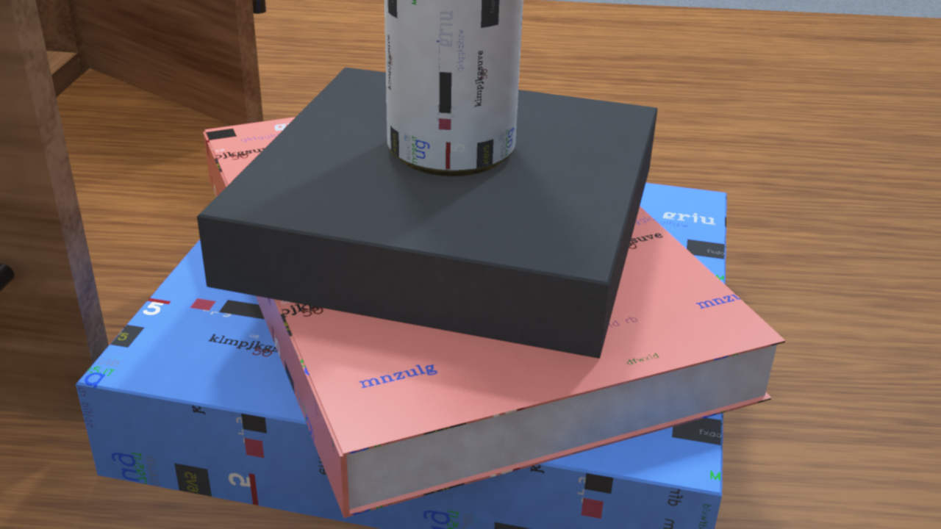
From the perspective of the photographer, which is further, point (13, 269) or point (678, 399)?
point (13, 269)

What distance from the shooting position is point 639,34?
863 millimetres

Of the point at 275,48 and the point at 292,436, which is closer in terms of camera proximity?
the point at 292,436

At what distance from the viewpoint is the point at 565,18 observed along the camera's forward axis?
891 mm

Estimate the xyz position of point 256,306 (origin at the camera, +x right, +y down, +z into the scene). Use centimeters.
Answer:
(-9.1, 1.8, 43.3)

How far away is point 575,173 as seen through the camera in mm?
410

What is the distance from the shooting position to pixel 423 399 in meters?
0.341

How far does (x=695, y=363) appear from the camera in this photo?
1.185 feet

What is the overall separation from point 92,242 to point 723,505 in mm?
365

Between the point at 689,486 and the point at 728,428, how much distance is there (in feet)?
0.347

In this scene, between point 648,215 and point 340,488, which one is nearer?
point 340,488

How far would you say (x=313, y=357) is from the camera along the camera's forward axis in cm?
35.9

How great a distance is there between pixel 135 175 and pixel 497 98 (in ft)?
1.066

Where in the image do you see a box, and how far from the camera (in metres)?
(437, 233), 0.368 metres

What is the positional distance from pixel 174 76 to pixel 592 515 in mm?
474

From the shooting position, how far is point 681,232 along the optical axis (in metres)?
0.493

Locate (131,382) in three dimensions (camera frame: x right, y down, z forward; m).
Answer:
(-0.130, 0.045, 0.389)

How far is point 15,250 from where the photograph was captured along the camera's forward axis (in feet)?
1.287
